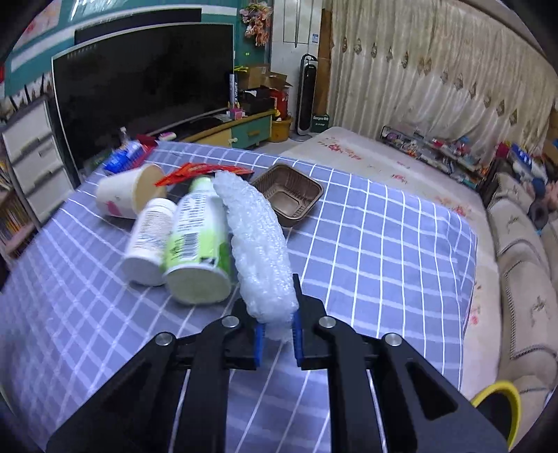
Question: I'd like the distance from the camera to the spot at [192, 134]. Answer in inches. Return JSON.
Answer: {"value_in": 51.9}

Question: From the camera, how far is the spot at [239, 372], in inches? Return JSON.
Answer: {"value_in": 5.1}

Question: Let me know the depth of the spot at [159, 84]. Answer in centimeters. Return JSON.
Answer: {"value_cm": 110.8}

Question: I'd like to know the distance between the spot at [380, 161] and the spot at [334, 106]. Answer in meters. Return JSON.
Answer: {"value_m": 1.188}

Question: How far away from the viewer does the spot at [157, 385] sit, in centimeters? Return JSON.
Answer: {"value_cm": 4.1}

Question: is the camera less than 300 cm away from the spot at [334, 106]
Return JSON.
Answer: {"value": true}

